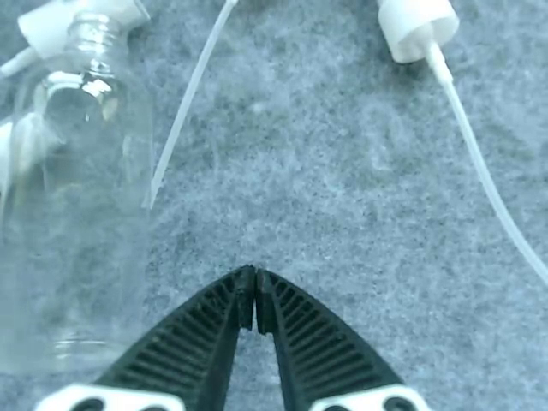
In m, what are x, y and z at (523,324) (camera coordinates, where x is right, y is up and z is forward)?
(0.078, -0.039, 0.127)

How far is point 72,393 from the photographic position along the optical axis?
0.233 ft

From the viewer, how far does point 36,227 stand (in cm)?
13.5

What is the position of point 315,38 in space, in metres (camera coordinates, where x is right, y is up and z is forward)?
(0.012, 0.063, 0.145)

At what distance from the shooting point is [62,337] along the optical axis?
0.434 feet

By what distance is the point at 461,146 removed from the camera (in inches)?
5.36

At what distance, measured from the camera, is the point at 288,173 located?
138 mm

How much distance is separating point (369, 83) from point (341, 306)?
0.263 feet

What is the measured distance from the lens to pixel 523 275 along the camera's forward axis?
129 mm

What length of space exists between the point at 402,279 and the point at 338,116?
6.1 cm

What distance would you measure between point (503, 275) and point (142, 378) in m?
0.114

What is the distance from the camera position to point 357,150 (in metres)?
0.138

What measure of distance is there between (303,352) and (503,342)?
0.255ft

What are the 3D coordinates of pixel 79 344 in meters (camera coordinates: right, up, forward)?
(-0.070, -0.048, 0.133)

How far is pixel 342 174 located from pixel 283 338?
65mm

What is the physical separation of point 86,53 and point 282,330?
109 millimetres

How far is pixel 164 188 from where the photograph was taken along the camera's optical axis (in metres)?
0.140

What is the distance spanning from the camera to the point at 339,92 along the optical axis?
5.56 inches
